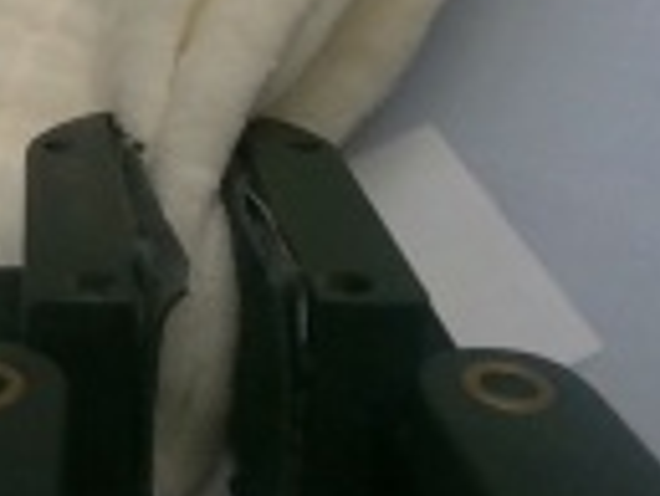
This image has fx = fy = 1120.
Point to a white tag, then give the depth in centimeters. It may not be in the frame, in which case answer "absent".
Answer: column 478, row 242, 12.1 cm
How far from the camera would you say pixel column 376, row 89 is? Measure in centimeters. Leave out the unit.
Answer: 11.2
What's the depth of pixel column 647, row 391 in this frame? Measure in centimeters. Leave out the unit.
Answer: 11.5
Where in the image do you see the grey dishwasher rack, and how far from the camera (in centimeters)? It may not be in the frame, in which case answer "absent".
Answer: absent
